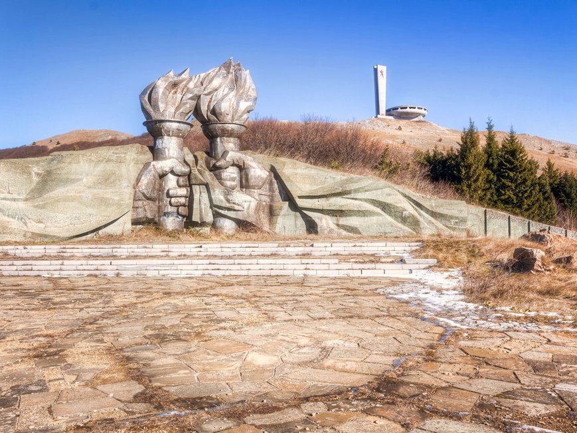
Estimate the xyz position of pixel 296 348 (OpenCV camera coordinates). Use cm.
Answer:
(6, 93, 376)

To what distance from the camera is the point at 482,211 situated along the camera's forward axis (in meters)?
14.0

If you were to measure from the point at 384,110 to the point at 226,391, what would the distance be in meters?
68.3

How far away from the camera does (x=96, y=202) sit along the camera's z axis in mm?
12639

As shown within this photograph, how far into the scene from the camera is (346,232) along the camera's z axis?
1386 centimetres

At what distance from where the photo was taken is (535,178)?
785 inches

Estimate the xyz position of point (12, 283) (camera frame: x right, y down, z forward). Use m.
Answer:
(-3.74, 0.91, 7.30)

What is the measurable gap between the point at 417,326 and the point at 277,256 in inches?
206

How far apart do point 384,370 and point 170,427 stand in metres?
1.39

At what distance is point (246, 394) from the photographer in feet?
9.28

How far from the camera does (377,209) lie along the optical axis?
13.9 metres

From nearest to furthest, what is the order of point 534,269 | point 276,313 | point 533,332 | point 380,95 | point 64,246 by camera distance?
point 533,332 < point 276,313 < point 534,269 < point 64,246 < point 380,95

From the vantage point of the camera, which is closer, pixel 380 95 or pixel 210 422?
pixel 210 422

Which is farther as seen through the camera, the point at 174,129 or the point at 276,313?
the point at 174,129

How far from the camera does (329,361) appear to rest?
3.42 m

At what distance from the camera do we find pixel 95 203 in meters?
12.6

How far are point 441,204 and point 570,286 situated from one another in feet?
27.6

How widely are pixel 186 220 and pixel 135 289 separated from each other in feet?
22.9

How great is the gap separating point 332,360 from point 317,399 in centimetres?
71

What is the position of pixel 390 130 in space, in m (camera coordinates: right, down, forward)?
(10.85, -9.18, 57.01)

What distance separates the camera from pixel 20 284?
23.5ft

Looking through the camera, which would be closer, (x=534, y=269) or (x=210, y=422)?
(x=210, y=422)

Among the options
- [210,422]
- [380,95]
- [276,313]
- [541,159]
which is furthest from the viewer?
[380,95]
